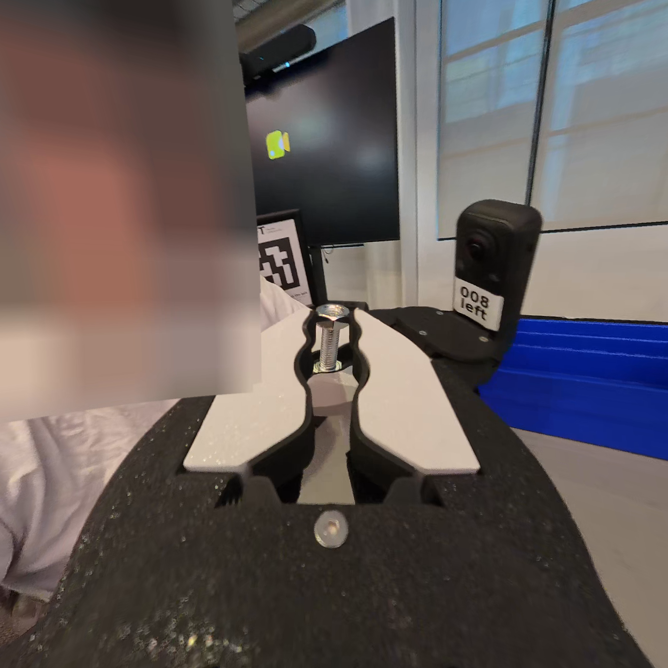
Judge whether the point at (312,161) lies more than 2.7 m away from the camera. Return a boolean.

false

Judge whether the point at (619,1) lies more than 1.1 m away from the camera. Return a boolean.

true

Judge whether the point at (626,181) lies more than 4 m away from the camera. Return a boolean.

false

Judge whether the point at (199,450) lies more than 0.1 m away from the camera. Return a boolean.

false

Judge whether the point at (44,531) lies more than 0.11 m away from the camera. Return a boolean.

true

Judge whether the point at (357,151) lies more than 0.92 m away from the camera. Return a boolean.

true

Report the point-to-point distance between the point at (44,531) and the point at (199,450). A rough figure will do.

0.3 m

